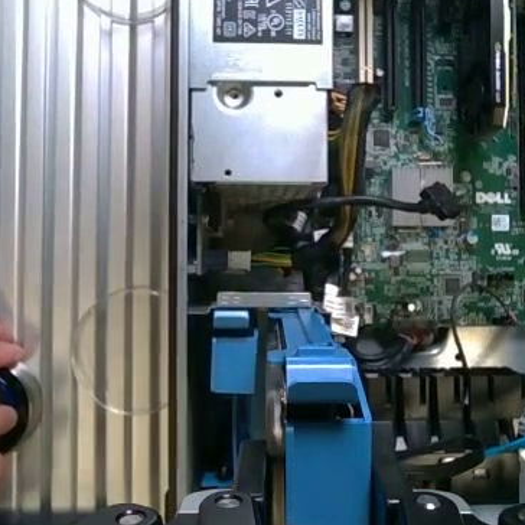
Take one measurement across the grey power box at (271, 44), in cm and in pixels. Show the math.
Physical size ~ 6.6 cm
Endpoints: (188, 44), (332, 44)
Apparent size = 332 - 188 = 144 px
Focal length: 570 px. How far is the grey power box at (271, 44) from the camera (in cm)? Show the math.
Distance from the camera = focal length * physical size / apparent size = 570 * 6.6 / 144 = 26.1 cm
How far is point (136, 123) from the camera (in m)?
0.432
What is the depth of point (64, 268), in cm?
42.7
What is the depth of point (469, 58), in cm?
38.3
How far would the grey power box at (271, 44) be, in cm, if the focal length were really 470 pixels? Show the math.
Distance from the camera = focal length * physical size / apparent size = 470 * 6.6 / 144 = 21.5 cm
